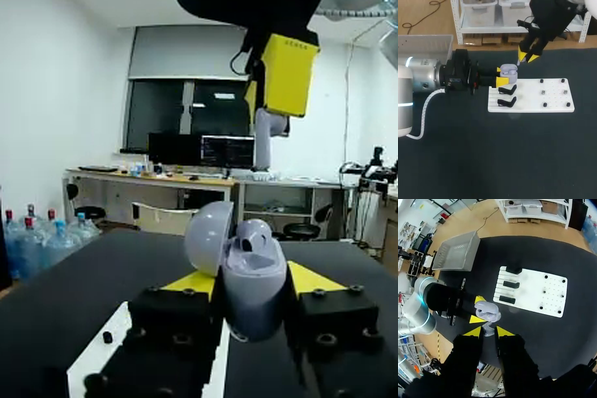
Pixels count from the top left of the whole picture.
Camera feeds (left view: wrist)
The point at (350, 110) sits 262.3 centimetres from the camera.
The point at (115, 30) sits 294.3 centimetres from the camera.
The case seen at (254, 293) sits 9.6 centimetres from the camera.
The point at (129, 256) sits 58.4 centimetres from the camera.
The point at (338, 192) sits 251.0 centimetres from the camera.
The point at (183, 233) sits 158.7 centimetres from the camera.
